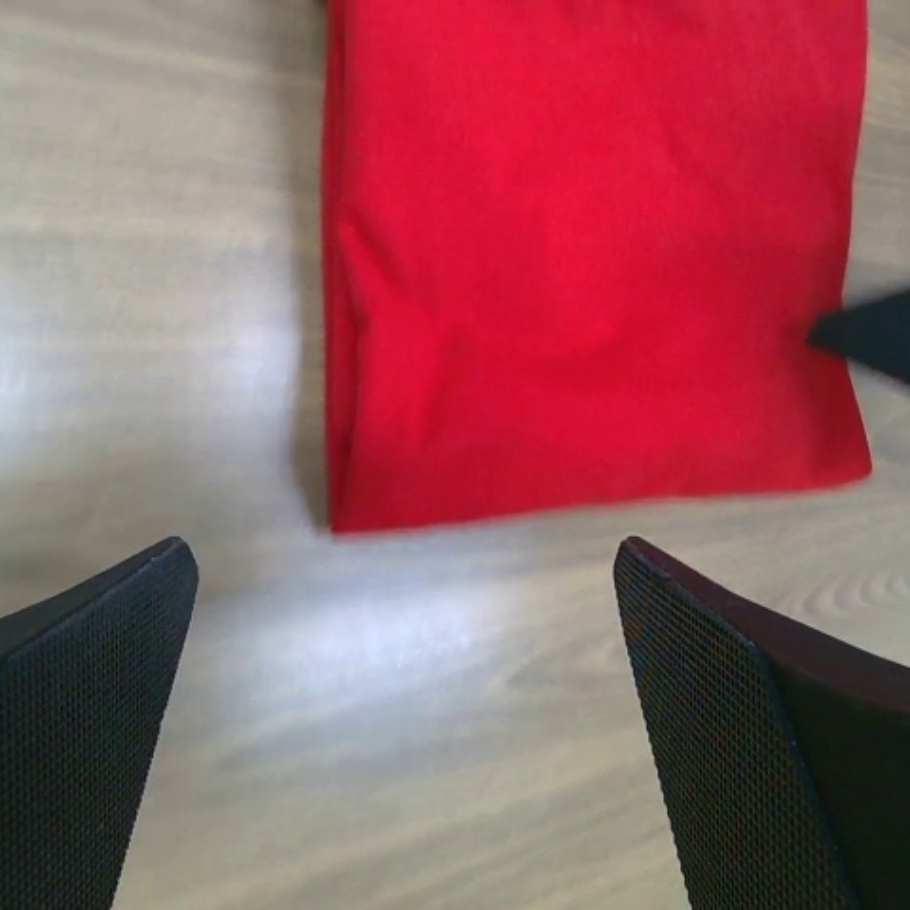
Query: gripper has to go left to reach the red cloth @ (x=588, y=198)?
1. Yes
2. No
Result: 2.
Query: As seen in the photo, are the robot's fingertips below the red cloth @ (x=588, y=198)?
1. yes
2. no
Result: 1.
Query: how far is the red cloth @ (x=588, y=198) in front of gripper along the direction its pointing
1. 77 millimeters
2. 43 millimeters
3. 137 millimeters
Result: 3.
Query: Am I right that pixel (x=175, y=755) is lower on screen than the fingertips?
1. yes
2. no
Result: 1.
